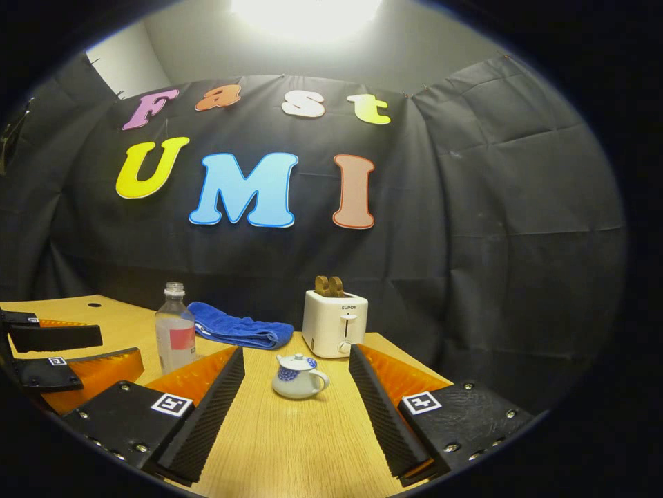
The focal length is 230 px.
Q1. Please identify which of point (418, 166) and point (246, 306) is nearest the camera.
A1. point (246, 306)

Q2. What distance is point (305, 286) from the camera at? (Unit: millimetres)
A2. 708

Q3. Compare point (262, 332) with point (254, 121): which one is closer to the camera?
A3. point (262, 332)

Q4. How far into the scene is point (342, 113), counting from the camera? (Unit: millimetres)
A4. 821

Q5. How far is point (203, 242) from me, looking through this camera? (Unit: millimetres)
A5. 624

